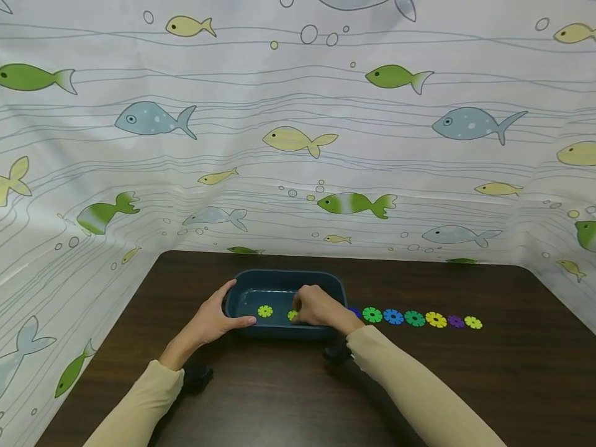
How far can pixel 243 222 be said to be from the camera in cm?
72.3

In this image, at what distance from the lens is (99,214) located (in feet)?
1.840

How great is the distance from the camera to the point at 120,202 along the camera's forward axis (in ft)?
1.966

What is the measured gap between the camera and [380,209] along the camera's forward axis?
676 millimetres

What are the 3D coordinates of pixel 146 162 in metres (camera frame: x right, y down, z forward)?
(-0.300, -0.135, 0.549)

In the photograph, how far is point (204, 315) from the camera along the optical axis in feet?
1.672

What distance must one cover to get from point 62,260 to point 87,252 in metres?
0.052

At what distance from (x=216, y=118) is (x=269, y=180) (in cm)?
18.2

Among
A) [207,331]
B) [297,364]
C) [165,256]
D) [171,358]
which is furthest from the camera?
[165,256]

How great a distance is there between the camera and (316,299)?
55.6 cm

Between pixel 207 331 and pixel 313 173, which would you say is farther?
pixel 313 173

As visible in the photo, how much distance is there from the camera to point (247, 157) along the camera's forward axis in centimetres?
59.1

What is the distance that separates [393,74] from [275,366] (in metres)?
0.604

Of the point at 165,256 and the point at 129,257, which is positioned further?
the point at 165,256

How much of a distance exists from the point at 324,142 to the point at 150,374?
1.756 feet

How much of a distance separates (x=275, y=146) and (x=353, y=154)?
16.0cm

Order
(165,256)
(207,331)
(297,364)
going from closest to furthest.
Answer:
(207,331) < (297,364) < (165,256)

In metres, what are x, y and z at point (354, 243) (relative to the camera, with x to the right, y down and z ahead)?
(0.145, 0.058, 0.756)

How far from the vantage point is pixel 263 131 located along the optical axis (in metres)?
0.558

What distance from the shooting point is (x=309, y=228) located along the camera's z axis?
0.725 m

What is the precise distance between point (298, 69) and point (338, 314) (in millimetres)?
470

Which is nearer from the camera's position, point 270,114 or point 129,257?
point 270,114

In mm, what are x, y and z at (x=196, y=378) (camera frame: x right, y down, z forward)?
(-171, 288, 472)
